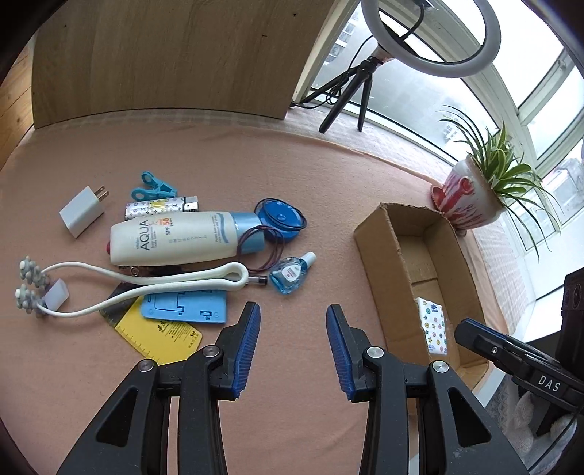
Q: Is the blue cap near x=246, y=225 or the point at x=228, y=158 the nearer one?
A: blue cap near x=246, y=225
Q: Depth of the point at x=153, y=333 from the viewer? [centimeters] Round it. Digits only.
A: 16
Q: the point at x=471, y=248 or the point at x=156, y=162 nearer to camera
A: point at x=156, y=162
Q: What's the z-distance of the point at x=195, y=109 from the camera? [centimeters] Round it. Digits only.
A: 31
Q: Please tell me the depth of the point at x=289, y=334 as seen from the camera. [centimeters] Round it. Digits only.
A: 20
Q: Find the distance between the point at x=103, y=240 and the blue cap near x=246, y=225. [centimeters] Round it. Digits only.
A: 16
